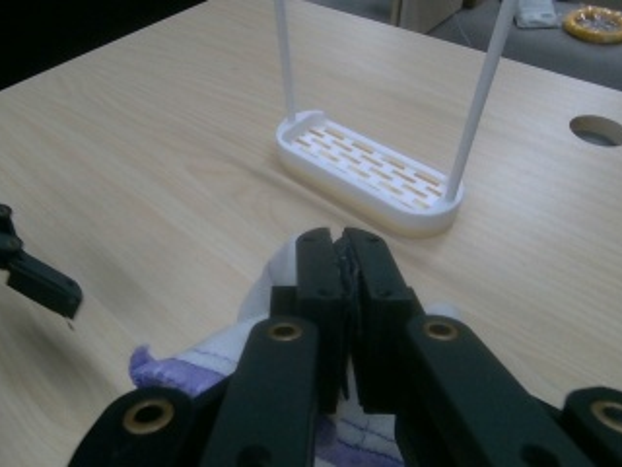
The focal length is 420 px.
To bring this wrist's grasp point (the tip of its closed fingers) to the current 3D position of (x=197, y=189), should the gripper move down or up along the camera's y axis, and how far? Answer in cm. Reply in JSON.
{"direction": "up", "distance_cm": 4.4}

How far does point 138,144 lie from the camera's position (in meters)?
0.397

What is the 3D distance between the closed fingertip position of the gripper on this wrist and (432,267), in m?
0.203

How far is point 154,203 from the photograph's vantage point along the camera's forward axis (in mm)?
346

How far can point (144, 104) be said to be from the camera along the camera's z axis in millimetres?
444

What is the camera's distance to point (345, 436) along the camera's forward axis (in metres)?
0.087

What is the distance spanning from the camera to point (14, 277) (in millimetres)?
211

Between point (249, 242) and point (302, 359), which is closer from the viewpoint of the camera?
point (302, 359)

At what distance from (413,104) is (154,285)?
30.6cm

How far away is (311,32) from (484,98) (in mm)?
368

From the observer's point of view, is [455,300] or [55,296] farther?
[455,300]

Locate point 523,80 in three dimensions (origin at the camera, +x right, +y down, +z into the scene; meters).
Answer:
(0.228, -0.164, 0.459)

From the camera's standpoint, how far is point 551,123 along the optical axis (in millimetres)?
408

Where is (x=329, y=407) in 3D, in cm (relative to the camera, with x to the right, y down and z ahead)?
(0.3, 3.3, 8.0)

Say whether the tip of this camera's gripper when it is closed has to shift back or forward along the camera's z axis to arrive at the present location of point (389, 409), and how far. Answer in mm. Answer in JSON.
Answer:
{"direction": "back", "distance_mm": 34}

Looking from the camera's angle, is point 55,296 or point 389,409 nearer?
point 389,409

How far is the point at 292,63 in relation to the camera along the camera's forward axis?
0.495 m

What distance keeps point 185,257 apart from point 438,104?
0.967ft

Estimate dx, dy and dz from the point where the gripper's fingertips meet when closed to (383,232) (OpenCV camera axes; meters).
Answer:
(0.050, -0.007, 0.208)

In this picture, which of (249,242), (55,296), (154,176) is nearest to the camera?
(55,296)

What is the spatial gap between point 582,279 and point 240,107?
336 mm

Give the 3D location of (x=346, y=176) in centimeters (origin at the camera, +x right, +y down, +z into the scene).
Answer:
(2.8, -4.5, 33.0)

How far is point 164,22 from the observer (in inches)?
22.81

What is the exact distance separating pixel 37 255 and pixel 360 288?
31.2 centimetres

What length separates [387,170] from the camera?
349 mm

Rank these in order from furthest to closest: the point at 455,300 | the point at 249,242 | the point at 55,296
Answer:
1. the point at 249,242
2. the point at 455,300
3. the point at 55,296

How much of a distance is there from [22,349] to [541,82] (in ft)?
1.728
